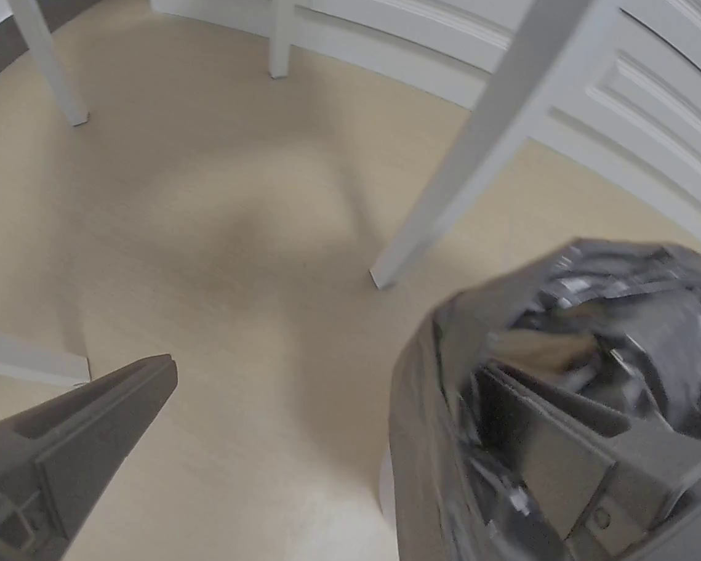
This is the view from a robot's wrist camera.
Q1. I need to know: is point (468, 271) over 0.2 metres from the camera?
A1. Yes.

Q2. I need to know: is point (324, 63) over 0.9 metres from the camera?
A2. No.

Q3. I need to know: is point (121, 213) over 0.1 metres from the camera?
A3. Yes.

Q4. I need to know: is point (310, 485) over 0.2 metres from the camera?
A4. Yes.

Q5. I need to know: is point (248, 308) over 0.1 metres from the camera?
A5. Yes.

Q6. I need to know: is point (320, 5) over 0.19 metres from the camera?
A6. Yes.

